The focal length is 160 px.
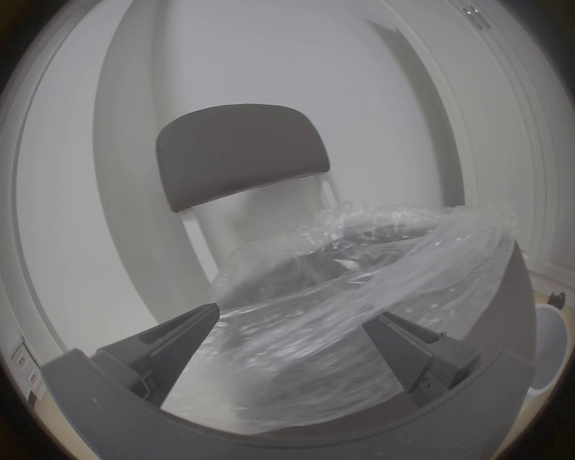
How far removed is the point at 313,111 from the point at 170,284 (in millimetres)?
636

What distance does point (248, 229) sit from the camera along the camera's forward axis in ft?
1.52

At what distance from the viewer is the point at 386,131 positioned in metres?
0.52

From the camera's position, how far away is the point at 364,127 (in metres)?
0.50

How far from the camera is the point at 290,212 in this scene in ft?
1.59

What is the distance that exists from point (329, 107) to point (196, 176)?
1.696ft

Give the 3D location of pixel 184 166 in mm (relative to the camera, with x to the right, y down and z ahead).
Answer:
(-177, -112, 224)

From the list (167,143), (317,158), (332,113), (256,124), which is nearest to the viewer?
(167,143)

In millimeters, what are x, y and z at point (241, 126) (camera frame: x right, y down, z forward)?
(-93, -215, 275)

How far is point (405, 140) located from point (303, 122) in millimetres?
577

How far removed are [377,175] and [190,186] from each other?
62.2 cm

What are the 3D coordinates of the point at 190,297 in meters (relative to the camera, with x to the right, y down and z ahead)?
(-0.217, 0.148, 0.296)

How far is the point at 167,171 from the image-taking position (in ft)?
0.70

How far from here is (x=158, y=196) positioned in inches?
11.61

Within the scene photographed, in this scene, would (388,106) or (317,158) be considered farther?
(388,106)

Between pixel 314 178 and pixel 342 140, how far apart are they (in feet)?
0.74

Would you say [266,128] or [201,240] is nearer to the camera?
[201,240]

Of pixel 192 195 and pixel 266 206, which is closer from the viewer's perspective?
pixel 192 195

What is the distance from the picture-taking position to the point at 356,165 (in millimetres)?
512

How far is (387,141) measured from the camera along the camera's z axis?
52.9 cm

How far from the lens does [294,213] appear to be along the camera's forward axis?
0.49 metres

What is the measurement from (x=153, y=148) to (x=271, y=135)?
0.33 meters

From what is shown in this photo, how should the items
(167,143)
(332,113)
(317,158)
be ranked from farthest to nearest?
1. (332,113)
2. (317,158)
3. (167,143)
